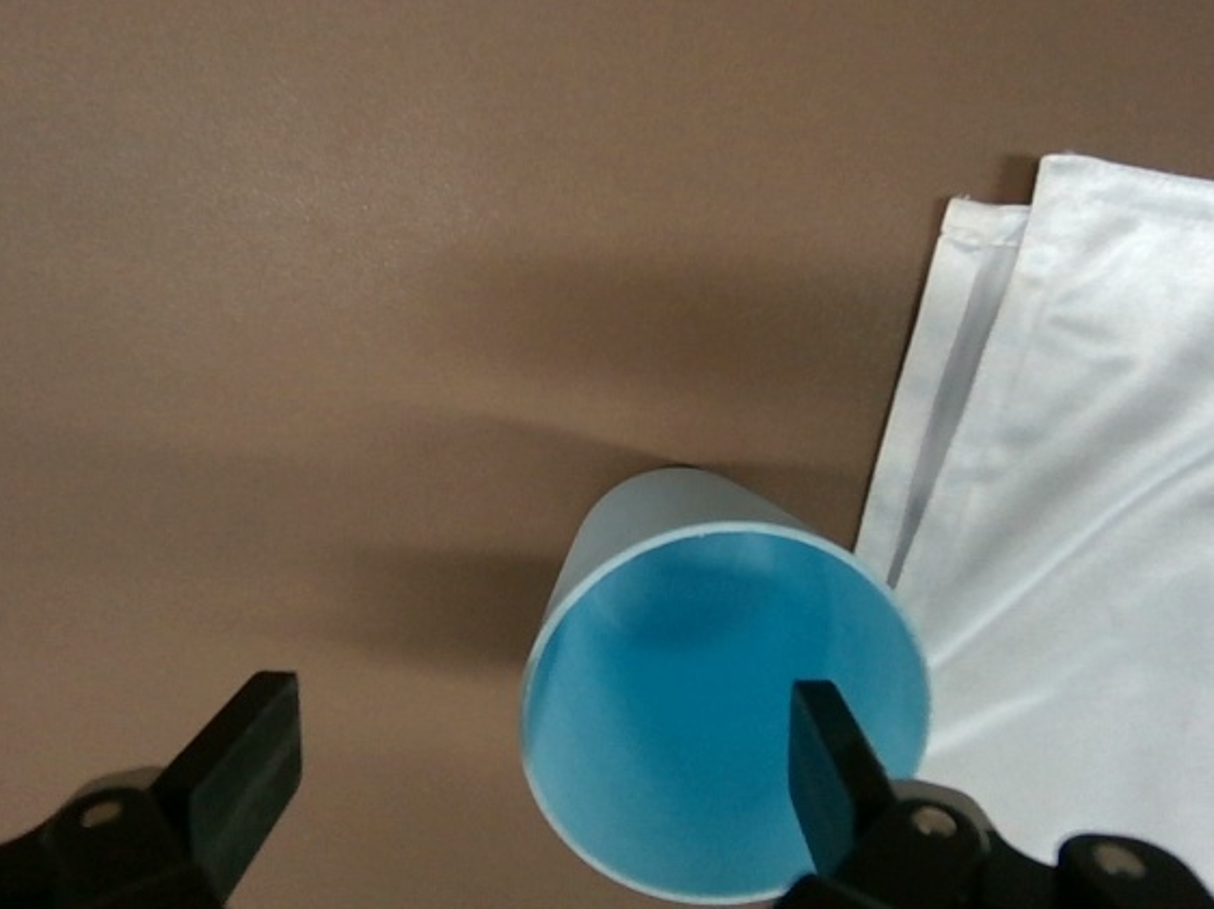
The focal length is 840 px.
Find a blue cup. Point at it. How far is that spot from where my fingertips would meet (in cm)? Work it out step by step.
Where the fingertips would meet: pixel (546, 716), depth ≈ 16.4 cm
Blue cup: pixel (700, 601), depth ≈ 23.6 cm
Ahead = object depth − fingertip depth = 23.6 − 16.4 = 7.2 cm
Right of the fingertips ≈ 3.9 cm
Down from the fingertips ≈ -0.5 cm
Straight-line distance = √(ahead² + right² + down²) = √(7.2² + 3.9² + (-0.5)²) = 8.2 cm
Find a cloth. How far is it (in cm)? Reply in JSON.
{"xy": [1074, 521], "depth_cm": 23.2}
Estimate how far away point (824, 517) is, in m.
0.23
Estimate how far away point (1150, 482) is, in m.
0.23
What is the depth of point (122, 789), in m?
0.11
